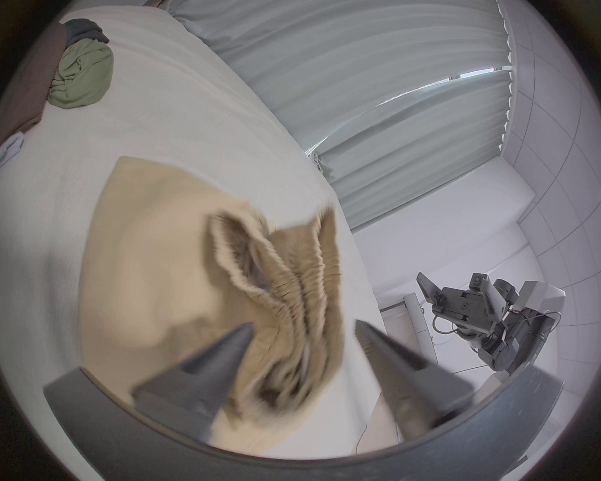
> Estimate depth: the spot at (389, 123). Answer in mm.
997 millimetres
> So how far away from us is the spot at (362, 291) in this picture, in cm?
65.4 centimetres
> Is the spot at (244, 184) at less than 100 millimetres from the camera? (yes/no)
No
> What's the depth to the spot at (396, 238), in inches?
74.1 inches
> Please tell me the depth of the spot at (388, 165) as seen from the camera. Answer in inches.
53.4 inches
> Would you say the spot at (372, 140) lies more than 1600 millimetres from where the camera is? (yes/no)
No
